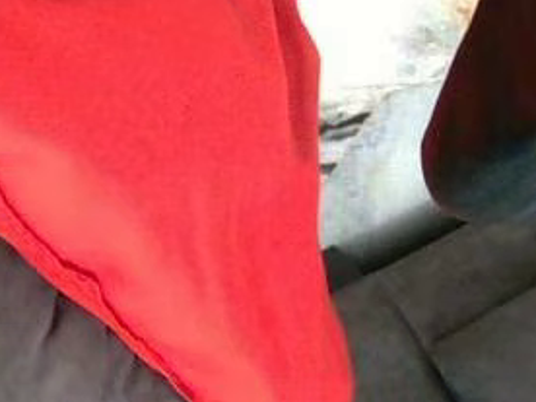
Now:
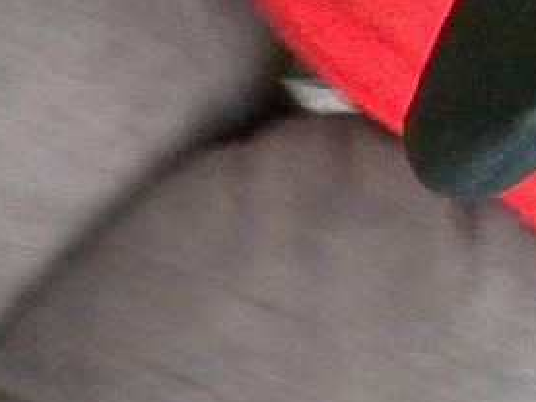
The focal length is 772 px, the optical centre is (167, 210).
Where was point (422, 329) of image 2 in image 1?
[0, 399]
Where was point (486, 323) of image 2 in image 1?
[48, 399]
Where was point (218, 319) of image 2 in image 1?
out of view
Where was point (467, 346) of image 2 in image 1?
out of view
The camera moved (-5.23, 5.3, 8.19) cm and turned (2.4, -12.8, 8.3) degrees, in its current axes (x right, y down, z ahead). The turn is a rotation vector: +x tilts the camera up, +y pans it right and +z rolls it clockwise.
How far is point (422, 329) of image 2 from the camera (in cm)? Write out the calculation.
Same point in image 1: (0, 399)
Lens distortion: small
Corrected for the turn = (0, 399) rotated by (-2.4, 12.8, -8.3) degrees = (204, 439)
Parallax in x = 204 − 422 = -218 px
Pixels from centre = 204 − 167 = 37 px
Depth = (focal length × move right − pixels from centre × move ahead) / parallax = (772 × (-5.23) − 37 × 8.19) / (-218) = (-4037.56 − 303.03) / (-218) = -4340.59 / (-218) = 19.9 cm
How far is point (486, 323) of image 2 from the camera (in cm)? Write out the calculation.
Same point in image 1: (48, 399)
Lens distortion: small
Corrected for the turn = (48, 399) rotated by (-2.4, 12.8, -8.3) degrees = (252, 435)
Parallax in x = 252 − 486 = -234 px
Pixels from centre = 252 − 167 = 85 px
Depth = (focal length × move right − pixels from centre × move ahead) / parallax = (772 × (-5.23) − 85 × 8.19) / (-234) = (-4037.56 − 696.15) / (-234) = -4733.71 / (-234) = 20.2 cm
